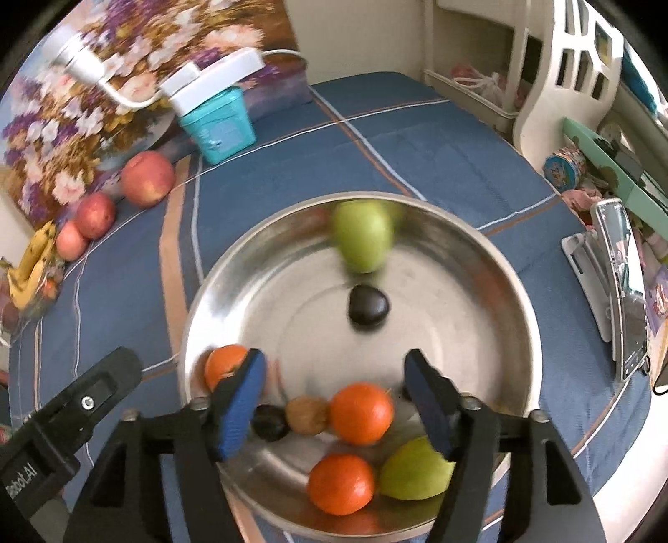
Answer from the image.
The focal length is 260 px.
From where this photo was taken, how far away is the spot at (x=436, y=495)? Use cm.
Approximately 9.8 centimetres.
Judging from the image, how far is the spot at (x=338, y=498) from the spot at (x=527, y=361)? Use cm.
Approximately 13.4 centimetres.
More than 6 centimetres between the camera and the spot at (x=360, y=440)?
Yes.
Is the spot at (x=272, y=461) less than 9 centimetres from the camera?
No.
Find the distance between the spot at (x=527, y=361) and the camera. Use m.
Approximately 0.118 metres.
